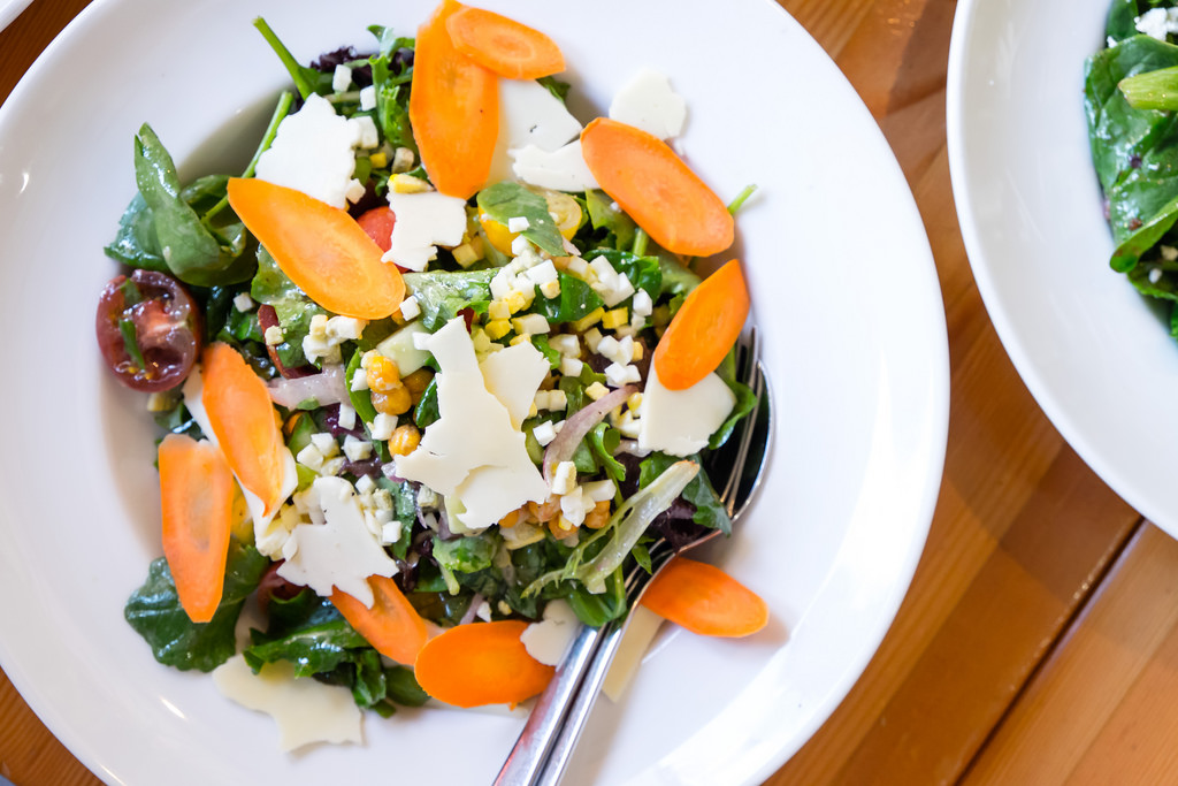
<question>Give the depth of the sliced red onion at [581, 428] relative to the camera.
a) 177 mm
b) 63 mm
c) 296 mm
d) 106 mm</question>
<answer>c</answer>
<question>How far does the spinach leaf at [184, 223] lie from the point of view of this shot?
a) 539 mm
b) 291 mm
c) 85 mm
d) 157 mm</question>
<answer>b</answer>
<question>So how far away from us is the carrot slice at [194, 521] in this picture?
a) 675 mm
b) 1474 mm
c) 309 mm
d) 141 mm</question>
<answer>c</answer>
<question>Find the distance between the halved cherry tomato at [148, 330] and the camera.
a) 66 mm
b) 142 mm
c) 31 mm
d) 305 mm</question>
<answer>d</answer>
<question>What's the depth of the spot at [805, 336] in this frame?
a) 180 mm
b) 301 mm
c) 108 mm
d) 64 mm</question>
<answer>b</answer>
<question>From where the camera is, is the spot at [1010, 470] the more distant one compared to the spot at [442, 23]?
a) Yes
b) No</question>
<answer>a</answer>
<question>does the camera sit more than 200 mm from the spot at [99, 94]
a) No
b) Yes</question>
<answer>b</answer>
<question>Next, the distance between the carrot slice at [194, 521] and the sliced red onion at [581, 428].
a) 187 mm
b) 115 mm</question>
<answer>b</answer>
